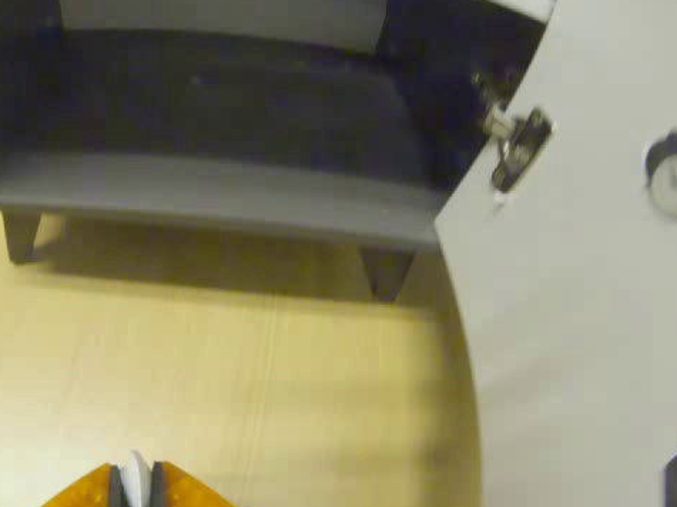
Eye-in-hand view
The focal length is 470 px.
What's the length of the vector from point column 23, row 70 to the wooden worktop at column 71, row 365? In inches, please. Around 11.3 in, point to point.
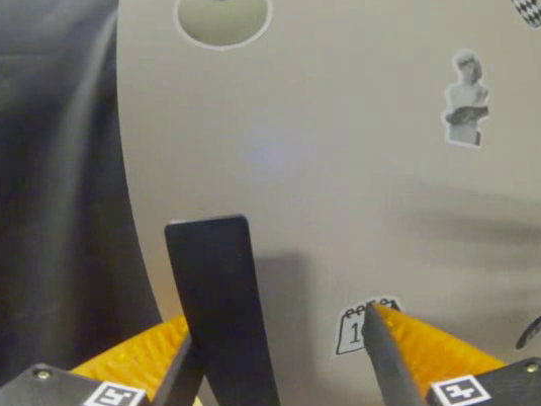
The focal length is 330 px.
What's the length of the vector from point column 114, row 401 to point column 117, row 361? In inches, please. Around 1.1 in, point to point.
